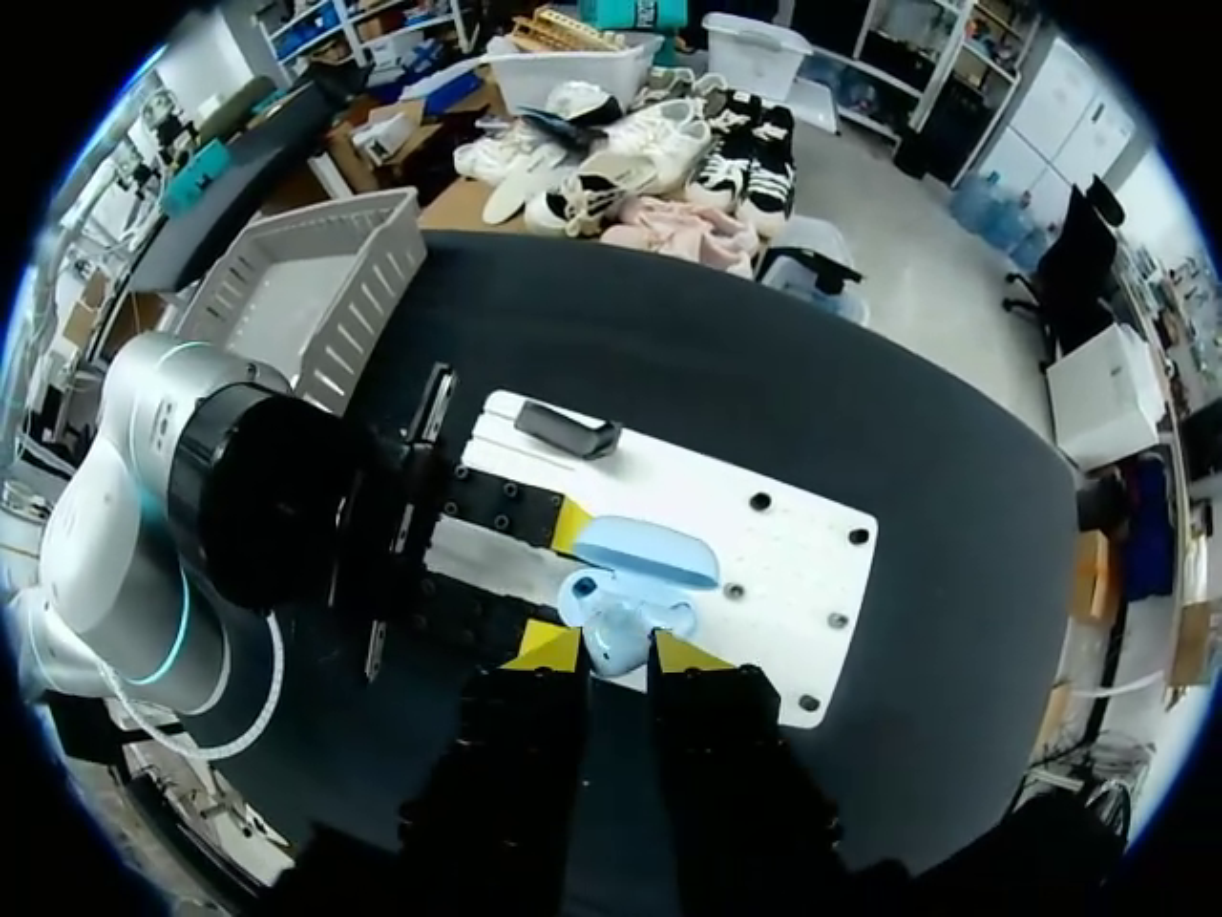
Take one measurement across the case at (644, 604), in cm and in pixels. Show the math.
Actual size ≈ 4.6 cm
Opposite edges: (569, 576), (698, 624)
Size in the image = √((698 − 569)² + (624 − 576)²) = 138 px
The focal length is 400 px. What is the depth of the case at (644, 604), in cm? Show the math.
Distance from the camera = focal length × actual size ÷ size in the image = 400 × 4.6 ÷ 138 = 13.3 cm
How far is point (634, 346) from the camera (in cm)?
29.3
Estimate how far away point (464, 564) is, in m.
0.250
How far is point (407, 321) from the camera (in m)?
0.305
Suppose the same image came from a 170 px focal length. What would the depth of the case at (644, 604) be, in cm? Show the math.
Distance from the camera = focal length × actual size ÷ size in the image = 170 × 4.6 ÷ 138 = 5.7 cm
